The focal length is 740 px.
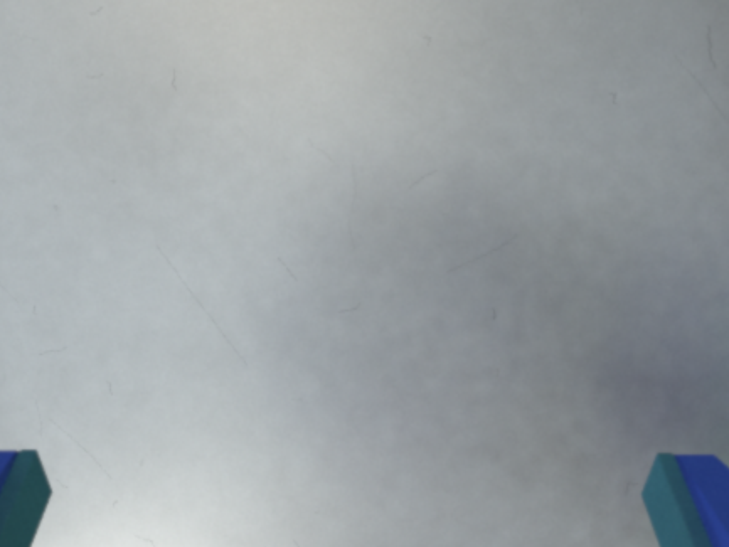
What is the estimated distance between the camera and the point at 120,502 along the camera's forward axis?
6.70 inches

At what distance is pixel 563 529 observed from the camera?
0.458 feet

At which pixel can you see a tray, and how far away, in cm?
(357, 228), 14.1 cm

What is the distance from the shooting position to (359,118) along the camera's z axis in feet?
0.45

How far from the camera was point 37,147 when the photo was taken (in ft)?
0.52

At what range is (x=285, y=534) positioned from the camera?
15.8 cm

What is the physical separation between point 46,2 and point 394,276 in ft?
0.30

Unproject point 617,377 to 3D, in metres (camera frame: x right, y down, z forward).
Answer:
(0.045, 0.018, 0.131)

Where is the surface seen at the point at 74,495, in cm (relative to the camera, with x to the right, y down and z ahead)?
(-6.7, 5.1, 17.4)

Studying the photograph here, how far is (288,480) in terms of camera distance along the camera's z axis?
0.16 meters

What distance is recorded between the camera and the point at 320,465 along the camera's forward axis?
0.501ft

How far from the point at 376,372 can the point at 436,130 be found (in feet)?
0.16

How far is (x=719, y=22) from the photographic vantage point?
0.12m
